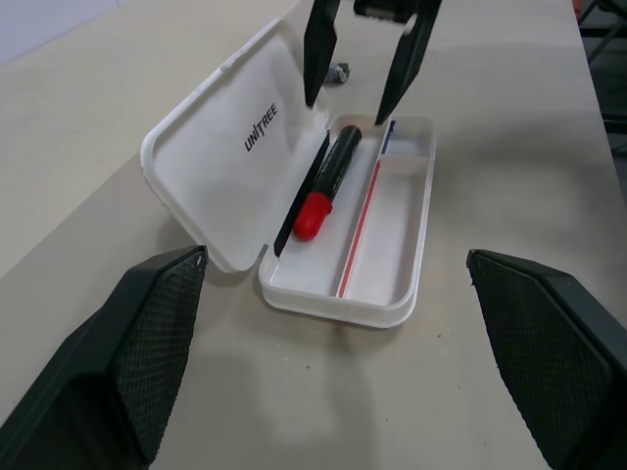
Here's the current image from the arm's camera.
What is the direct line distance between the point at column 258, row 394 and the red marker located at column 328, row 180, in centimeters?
Approx. 14.3cm.
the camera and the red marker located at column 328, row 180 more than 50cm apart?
No.
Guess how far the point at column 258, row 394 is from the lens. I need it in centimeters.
Approx. 17.5cm.
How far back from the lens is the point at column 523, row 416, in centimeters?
Approx. 7.8cm.
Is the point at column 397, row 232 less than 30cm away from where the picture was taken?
Yes.
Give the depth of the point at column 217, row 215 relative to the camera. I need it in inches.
Approx. 7.9in.
